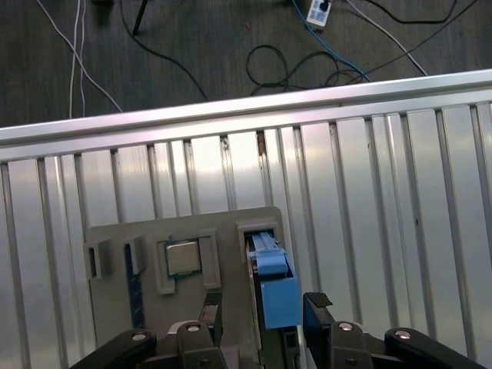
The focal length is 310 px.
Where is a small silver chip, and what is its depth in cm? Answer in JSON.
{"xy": [183, 259], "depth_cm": 31.0}
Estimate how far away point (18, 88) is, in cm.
117.5
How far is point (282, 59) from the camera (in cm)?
118.6
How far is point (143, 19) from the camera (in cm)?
118.0
